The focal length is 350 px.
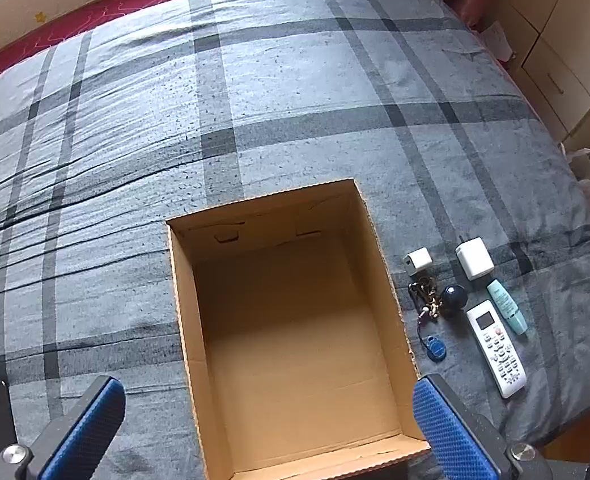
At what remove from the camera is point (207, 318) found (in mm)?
429

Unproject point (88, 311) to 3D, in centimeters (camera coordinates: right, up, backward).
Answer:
(-30.0, -9.9, -43.6)

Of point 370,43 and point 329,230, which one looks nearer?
point 329,230

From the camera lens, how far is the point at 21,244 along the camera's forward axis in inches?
18.84

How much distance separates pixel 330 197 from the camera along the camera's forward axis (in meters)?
0.405

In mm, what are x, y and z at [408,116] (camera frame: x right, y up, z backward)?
(205, 225, -579)

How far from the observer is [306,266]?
1.514 feet

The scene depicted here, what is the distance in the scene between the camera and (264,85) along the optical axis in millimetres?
605

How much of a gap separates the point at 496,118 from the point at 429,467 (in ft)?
2.039

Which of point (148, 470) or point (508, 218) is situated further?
point (508, 218)

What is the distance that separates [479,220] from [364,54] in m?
0.410

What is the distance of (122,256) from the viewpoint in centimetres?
47.2

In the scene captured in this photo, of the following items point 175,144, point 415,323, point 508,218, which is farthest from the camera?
point 175,144

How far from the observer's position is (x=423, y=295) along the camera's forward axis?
0.447 meters

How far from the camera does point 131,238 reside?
19.05 inches

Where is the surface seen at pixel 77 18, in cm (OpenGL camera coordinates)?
(-69.5, 77.5, -82.7)

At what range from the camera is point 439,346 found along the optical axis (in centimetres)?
41.5

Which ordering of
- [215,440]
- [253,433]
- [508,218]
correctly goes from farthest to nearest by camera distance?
[508,218]
[253,433]
[215,440]

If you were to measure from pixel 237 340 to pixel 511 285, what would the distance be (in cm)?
40.4

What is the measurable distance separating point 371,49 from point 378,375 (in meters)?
0.633

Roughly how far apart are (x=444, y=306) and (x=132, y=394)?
42.6 centimetres

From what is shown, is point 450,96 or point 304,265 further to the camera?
point 450,96

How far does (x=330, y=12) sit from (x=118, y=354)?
825 mm
